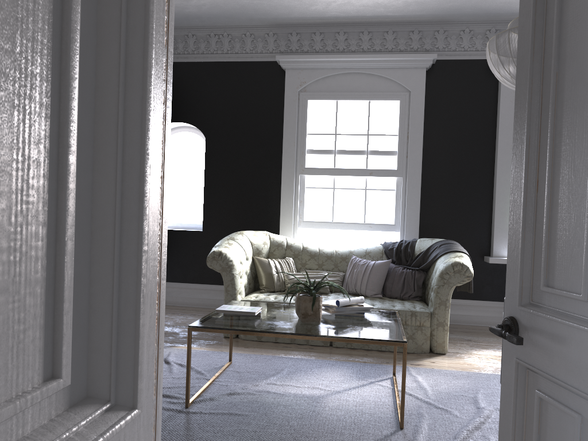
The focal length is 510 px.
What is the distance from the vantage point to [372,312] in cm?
420

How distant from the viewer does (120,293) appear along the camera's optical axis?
666 millimetres

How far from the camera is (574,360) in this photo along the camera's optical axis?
4.36 feet

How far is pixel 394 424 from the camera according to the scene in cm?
330

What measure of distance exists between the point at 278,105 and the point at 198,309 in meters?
3.02

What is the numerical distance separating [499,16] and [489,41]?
11.0 ft

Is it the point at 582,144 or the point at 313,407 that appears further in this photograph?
the point at 313,407

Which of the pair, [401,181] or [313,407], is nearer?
[313,407]

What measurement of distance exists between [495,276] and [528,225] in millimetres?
5431

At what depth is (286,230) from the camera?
689cm

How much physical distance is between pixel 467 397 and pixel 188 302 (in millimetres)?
4391

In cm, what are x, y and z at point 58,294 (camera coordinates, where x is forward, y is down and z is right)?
(57, 7, -26)

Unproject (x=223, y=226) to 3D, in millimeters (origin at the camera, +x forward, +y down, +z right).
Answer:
(7161, -58, -997)

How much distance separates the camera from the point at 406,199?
664cm

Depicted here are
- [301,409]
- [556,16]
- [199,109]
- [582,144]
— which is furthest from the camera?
[199,109]

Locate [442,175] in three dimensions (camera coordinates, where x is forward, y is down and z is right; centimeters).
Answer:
(670, -72, 195)

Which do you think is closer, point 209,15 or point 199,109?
point 209,15

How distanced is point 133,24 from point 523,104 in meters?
1.34

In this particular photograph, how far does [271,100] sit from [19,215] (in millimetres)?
6754

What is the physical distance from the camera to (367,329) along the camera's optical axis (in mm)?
3505

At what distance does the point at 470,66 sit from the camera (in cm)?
662

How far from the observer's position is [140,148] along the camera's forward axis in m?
0.67

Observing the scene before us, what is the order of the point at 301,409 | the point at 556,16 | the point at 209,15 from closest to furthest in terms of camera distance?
the point at 556,16 < the point at 301,409 < the point at 209,15
